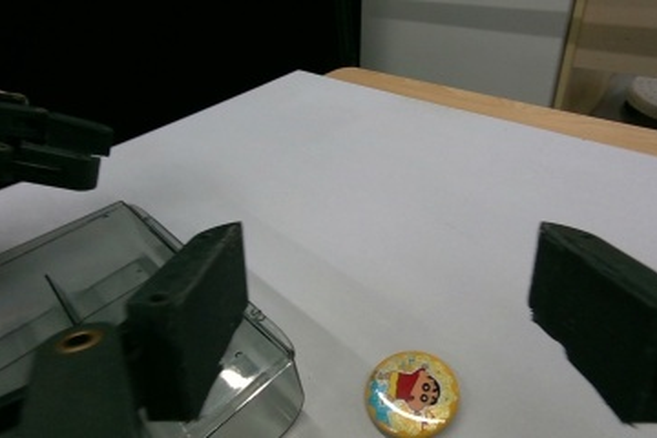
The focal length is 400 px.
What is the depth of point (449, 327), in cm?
21.9
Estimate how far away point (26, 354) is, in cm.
23.1
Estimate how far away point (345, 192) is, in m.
0.332
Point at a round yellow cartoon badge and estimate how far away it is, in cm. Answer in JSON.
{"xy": [411, 391], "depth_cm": 18.6}
